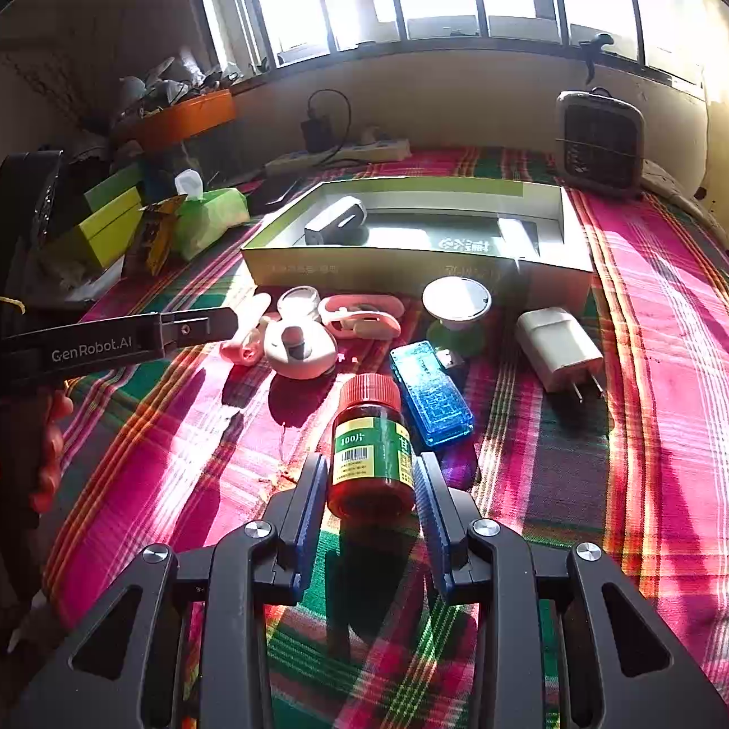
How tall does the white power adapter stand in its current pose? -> It stands 2.0 cm high.
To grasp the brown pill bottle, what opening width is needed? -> Approximately 2.8 cm.
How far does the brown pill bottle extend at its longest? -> close to 6.0 cm
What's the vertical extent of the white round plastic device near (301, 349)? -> It's 2.6 cm tall.
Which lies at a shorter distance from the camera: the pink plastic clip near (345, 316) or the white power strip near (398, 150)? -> Looks like the pink plastic clip.
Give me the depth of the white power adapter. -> 14.2 cm from the camera.
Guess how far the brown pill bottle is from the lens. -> The camera is 10.5 cm from the brown pill bottle.
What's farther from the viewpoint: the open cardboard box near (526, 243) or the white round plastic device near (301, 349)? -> The open cardboard box is the farther one.
